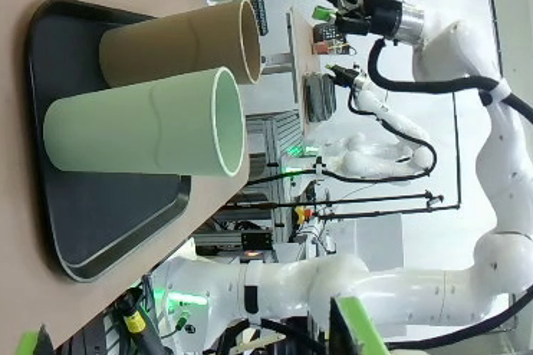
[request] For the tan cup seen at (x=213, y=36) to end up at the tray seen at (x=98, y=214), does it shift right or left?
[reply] left
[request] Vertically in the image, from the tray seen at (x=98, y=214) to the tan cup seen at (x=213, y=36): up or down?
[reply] up
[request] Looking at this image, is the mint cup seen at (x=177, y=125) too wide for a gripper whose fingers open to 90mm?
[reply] no
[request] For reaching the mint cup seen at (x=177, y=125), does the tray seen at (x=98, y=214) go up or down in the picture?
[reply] up
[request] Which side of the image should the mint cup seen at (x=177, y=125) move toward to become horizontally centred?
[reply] right
